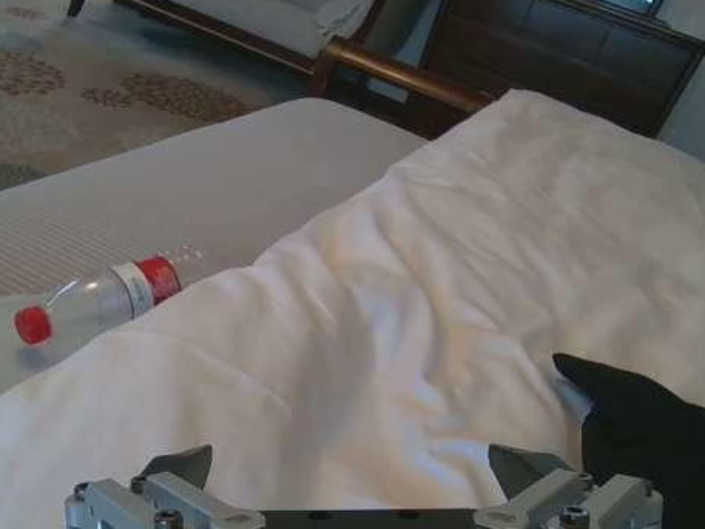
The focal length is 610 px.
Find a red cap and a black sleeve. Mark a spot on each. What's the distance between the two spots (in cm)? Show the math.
Red cap: pixel (33, 324), depth ≈ 52.2 cm
Black sleeve: pixel (701, 464), depth ≈ 34.4 cm
Difference across the image ≈ 46.8 cm
Depth difference = 52.2 - 34.4 = 17.8 cm
Distance = sqrt(difference across the image^2 + depth difference^2) = sqrt(46.8^2 + 17.8^2) = 50.1 cm
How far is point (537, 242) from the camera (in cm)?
62.0
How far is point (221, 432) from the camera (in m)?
0.28
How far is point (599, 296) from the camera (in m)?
0.56
